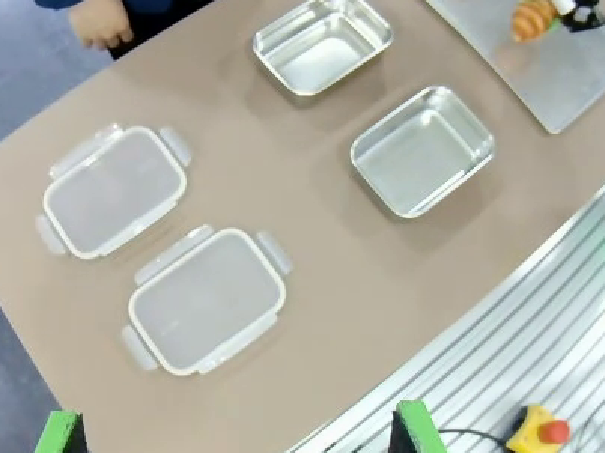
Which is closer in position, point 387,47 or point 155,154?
point 155,154

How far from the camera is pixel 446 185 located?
725 mm

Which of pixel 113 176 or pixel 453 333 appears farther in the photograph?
pixel 453 333

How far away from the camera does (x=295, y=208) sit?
2.397 ft

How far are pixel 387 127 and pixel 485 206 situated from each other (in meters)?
0.18

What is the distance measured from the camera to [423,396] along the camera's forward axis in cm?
80.8

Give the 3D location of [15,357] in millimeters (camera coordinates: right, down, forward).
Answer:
(-893, 403, 1507)

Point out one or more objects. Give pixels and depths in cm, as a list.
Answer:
- table (224, 164): 74.0 cm

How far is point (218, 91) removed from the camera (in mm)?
770

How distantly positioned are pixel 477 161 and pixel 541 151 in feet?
0.43

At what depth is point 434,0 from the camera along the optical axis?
33.10 inches

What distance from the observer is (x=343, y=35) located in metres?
0.81

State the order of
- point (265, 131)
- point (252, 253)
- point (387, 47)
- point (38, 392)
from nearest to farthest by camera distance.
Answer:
point (252, 253)
point (265, 131)
point (387, 47)
point (38, 392)

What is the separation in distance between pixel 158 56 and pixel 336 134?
0.29 m

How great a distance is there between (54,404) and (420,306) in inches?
50.13

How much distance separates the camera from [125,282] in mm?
687

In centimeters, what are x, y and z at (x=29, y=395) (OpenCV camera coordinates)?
(-84.0, 51.7, 148.2)

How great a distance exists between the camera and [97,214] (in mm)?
704
